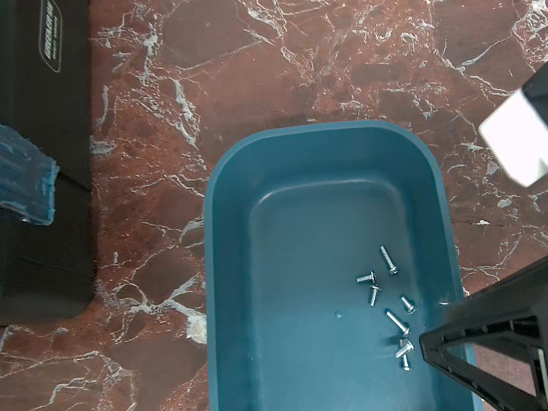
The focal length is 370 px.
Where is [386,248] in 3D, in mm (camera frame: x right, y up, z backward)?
(95, -34, -292)

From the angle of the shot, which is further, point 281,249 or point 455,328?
point 281,249

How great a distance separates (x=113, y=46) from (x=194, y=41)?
7.6 cm

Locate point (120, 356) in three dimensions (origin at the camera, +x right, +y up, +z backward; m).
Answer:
(-0.117, -0.114, -0.309)

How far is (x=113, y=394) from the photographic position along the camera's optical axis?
0.301 metres

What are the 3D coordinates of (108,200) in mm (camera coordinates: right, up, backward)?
(-136, 0, -355)

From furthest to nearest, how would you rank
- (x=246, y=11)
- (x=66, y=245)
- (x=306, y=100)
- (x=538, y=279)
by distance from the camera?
(x=246, y=11), (x=306, y=100), (x=66, y=245), (x=538, y=279)

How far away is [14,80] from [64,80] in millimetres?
68

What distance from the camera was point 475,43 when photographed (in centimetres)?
34.2

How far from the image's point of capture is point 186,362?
0.298 metres

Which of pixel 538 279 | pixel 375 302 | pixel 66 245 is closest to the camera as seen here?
pixel 538 279

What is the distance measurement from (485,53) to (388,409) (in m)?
0.319

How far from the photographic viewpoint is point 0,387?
12.58 inches

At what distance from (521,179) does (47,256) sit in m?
0.289

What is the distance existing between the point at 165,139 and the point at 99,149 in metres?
0.058

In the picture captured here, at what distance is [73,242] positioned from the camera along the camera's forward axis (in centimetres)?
31.0

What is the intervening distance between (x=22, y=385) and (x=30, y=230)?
0.133 metres

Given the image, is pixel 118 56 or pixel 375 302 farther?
pixel 118 56

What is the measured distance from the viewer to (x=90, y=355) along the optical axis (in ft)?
1.031

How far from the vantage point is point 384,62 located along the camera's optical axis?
1.156ft

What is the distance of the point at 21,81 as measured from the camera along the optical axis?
0.292m

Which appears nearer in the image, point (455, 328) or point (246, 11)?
point (455, 328)

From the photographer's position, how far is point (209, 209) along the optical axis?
261 mm
